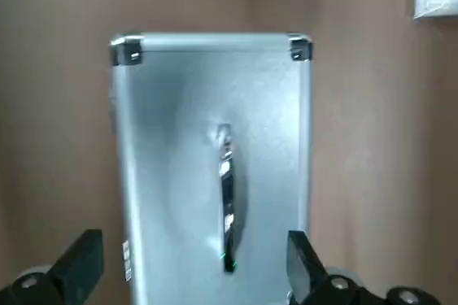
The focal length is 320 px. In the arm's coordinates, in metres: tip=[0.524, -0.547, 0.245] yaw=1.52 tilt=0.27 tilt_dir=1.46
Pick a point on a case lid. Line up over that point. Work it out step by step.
Case lid: at (180, 177)
Where the gripper would land: (174, 183)
Offset right in the image ≈ 0.005 m
Offset up in the image ≈ 0.003 m
Image right, in the arm's axes = (cos(yaw), sin(yaw)) = (cos(1.52), sin(1.52)) = (0.051, 0.999)
Image up, in the arm's axes = (-sin(yaw), cos(yaw)) = (-0.999, 0.051)
Move = offset right × image right + offset up × image up = 0.005 × (0.051, 0.999) + 0.003 × (-0.999, 0.051) = (-0.003, 0.005) m
Goal = tip + move = (0.524, -0.547) + (-0.003, 0.005) = (0.521, -0.542) m
Length of the move = √((-0.003)² + 0.005²) = 0.006 m
Lined up already (within 0.02 m)? 0.006 < 0.02, so yes
